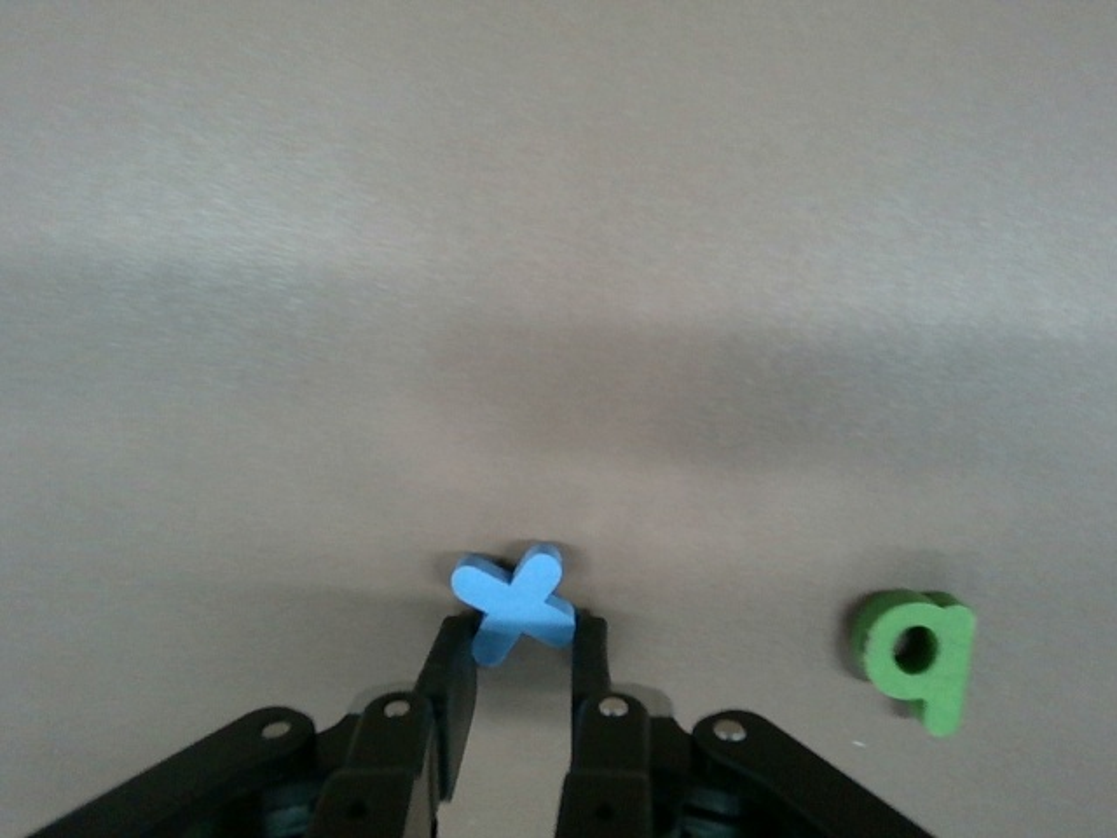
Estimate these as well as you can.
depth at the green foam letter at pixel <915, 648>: 15.8 cm
